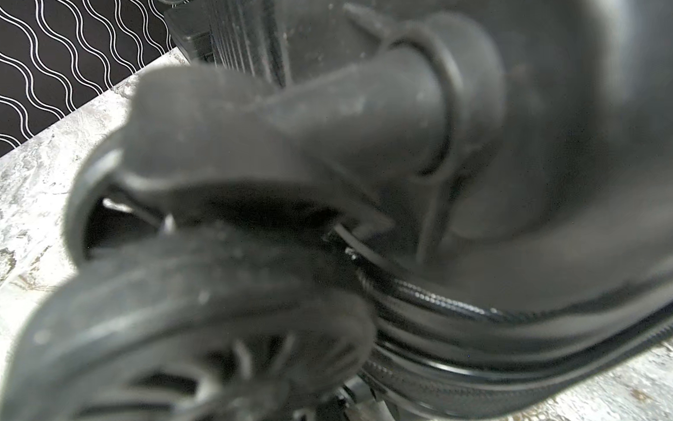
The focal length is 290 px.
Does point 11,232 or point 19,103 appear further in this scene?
point 19,103

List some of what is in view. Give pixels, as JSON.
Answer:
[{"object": "zippers", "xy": [442, 303]}]

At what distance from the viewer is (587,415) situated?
7.13 inches

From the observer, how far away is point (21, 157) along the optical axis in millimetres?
381

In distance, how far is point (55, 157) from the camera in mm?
374

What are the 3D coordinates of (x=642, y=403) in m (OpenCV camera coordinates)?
(0.171, 0.101, 0.184)

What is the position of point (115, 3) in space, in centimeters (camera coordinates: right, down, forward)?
(-45.1, -39.4, 54.2)

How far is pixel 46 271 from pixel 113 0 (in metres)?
0.559

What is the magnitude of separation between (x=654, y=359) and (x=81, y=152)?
605 mm

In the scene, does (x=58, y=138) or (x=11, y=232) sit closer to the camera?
(x=11, y=232)

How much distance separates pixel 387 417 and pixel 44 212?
412mm

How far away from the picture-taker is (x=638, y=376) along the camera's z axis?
19.2cm

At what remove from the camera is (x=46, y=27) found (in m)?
0.450

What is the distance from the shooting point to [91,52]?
521mm

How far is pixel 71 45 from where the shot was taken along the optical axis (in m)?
0.490

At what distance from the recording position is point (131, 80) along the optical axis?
51.4 cm
